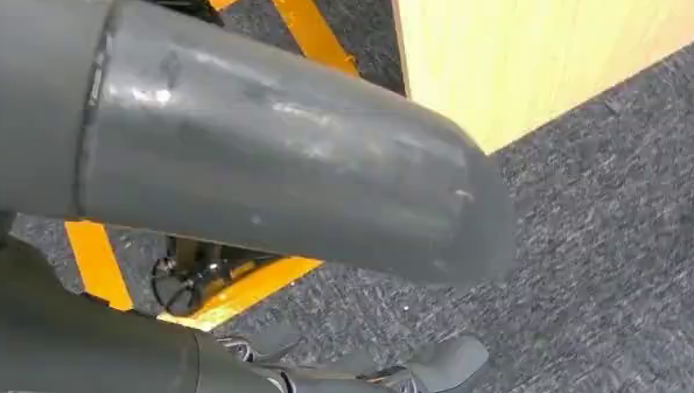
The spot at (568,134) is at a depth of 734mm.
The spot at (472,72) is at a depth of 544mm.
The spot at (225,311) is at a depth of 734mm.
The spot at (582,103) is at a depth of 748mm.
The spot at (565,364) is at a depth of 620mm.
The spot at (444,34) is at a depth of 467mm.
